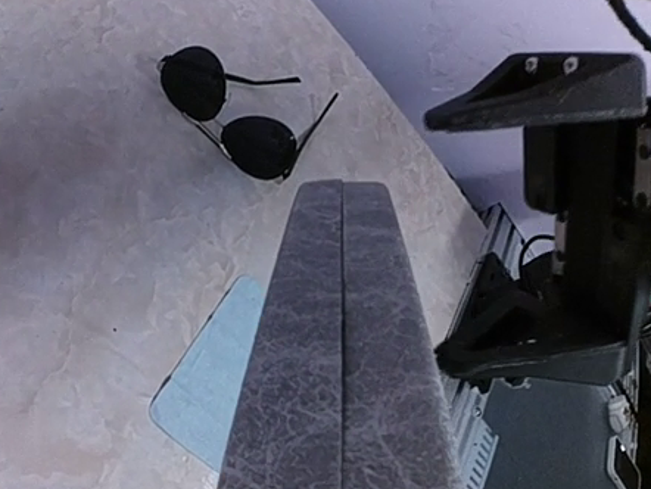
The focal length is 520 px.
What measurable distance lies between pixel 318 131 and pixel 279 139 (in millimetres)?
119

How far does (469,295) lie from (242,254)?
31.3 cm

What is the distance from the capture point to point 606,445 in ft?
2.441

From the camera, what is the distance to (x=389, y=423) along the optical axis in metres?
0.071

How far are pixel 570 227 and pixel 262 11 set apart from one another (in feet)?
1.518

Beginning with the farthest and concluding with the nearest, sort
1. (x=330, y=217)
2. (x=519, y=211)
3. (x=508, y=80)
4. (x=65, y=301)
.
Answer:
(x=519, y=211) → (x=65, y=301) → (x=508, y=80) → (x=330, y=217)

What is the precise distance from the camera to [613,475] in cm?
71.2

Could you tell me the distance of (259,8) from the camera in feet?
1.791

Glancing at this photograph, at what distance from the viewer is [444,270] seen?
1.933ft

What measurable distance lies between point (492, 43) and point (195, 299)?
1.677 feet

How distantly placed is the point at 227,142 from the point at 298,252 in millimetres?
320

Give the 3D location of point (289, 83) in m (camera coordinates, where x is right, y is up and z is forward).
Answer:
(-0.036, 0.159, 0.498)

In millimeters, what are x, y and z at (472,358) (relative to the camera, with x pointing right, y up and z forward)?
(54, -41, 182)

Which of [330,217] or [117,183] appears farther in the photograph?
[117,183]

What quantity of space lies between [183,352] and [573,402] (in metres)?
0.620

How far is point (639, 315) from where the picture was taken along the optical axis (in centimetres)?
18.2

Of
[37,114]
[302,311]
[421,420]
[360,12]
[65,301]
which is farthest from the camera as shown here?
[360,12]

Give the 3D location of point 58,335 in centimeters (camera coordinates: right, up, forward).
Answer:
(-16.3, -5.3, 28.5)

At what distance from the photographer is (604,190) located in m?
0.186

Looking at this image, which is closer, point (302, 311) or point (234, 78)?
point (302, 311)

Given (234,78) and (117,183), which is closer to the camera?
(117,183)

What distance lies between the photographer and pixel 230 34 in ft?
1.623

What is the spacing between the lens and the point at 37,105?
328 mm
